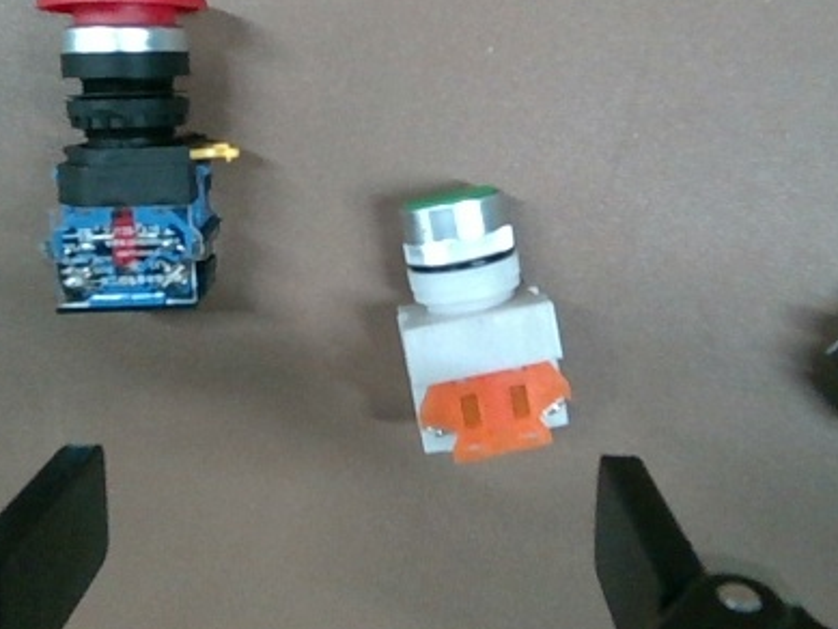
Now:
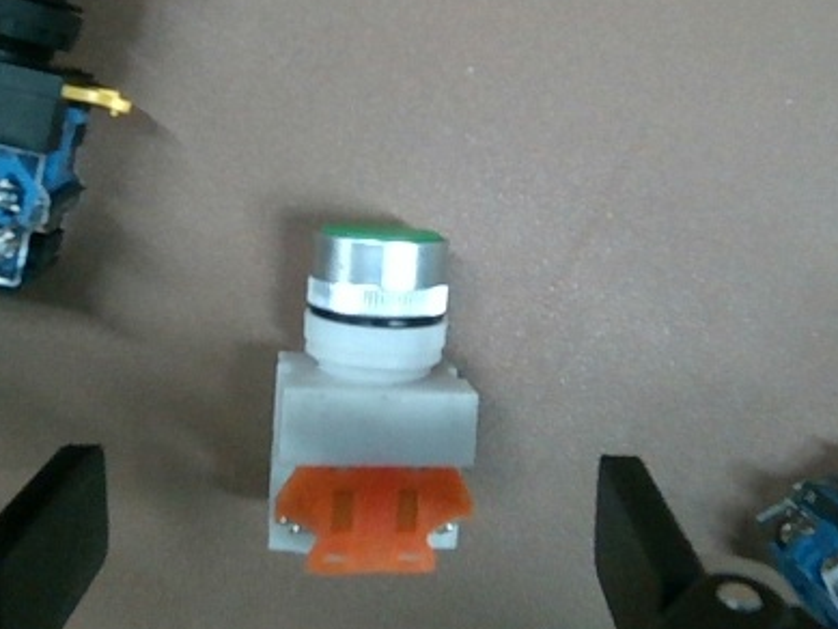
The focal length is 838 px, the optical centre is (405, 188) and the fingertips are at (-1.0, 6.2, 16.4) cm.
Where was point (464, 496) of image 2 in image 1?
[561, 381]
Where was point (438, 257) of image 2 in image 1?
[498, 205]
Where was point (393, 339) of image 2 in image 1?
[478, 275]
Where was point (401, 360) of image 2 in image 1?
[489, 290]
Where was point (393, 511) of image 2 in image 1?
[508, 403]
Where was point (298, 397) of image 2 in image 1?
[415, 336]
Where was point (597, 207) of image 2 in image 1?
[623, 131]
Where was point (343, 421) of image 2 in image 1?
[454, 345]
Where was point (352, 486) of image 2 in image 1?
[473, 391]
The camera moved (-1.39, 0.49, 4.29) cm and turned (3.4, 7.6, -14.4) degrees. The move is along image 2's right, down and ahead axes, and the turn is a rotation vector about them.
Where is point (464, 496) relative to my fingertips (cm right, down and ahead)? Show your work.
Same point in image 1: (561, 381)
Lens distortion: small
With the camera's turn undone = (561, 381) rotated by (-3.4, -7.6, 14.4) degrees = (392, 450)
Parallax in x = 392 − 464 = -72 px
Pixels from centre = 392 − 405 = -13 px
Depth = (focal length × move right − pixels from centre × move ahead) ÷ parallax = (838 × (-1.39) − (-13) × 4.29) ÷ (-72) = (-1164.82 − (-55.77)) ÷ (-72) = -1109.05 ÷ (-72) = 15.4 cm
Right of the camera = (x − centre x) × depth ÷ focal length = (464 − 405) × 15.4 ÷ 838 = 1.1 cm
Down from the camera = (y − centre y) × depth ÷ focal length = (496 − 188) × 15.4 ÷ 838 = 5.7 cm
From the fingertips = (right, down, depth) − fingertips = (1.1, 5.7, 15.4) − (-1.0, 6.2, 16.4) = (2.1, -0.5, -1.0) cm
Between the fingers? maybe
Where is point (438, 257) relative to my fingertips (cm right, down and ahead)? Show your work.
Same point in image 1: (498, 205)
Lens distortion: small
With the camera's turn undone = (498, 205) rotated by (-3.4, -7.6, 14.4) degrees = (374, 263)
Parallax in x = 374 − 438 = -64 px
Pixels from centre = 374 − 405 = -31 px
Depth = (focal length × move right − pixels from centre × move ahead) ÷ parallax = (838 × (-1.39) − (-31) × 4.29) ÷ (-64) = (-1164.82 − (-132.99)) ÷ (-64) = -1031.83 ÷ (-64) = 16.1 cm
Right of the camera = (x − centre x) × depth ÷ focal length = (438 − 405) × 16.1 ÷ 838 = 0.6 cm
Down from the camera = (y − centre y) × depth ÷ focal length = (257 − 188) × 16.1 ÷ 838 = 1.3 cm
From the fingertips = (right, down, depth) − fingertips = (0.6, 1.3, 16.1) − (-1.0, 6.2, 16.4) = (1.6, -4.9, -0.3) cm
Between the fingers? no
